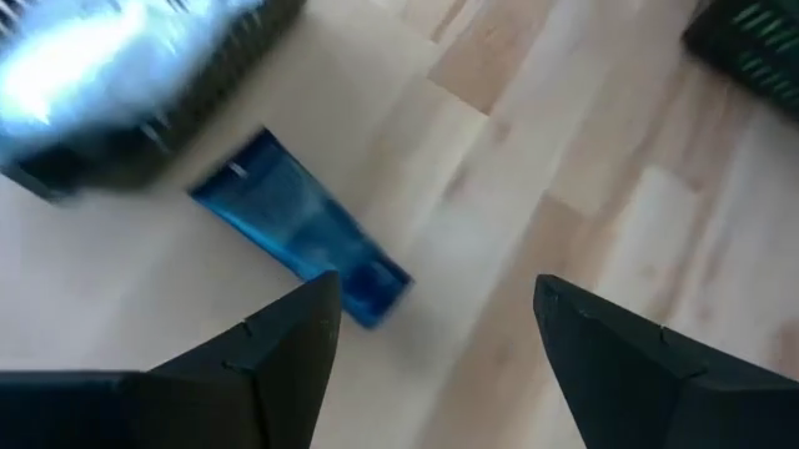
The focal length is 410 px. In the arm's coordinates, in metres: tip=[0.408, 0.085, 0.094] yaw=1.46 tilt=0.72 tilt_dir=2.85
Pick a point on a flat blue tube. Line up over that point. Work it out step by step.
Flat blue tube: pixel (300, 243)
Going straight down, the gripper lands at: (398, 330)
Gap right in the image ≈ -0.044 m
Gap up in the image ≈ 0.032 m
Image right, in the arm's axes = (cos(yaw), sin(yaw)) = (cos(1.46), sin(1.46)) = (0.111, 0.994)
Image up, in the arm's axes = (-sin(yaw), cos(yaw)) = (-0.994, 0.111)
Move = gap right × image right + gap up × image up = -0.044 × (0.111, 0.994) + 0.032 × (-0.994, 0.111) = (-0.037, -0.040) m
Target = tip + move = (0.408, 0.085) + (-0.037, -0.040) = (0.371, 0.045) m
Length of the move = √((-0.037)² + (-0.040)²) = 0.054 m
Already lined up (within 0.02 m)? 0.054 ≥ 0.02, so no
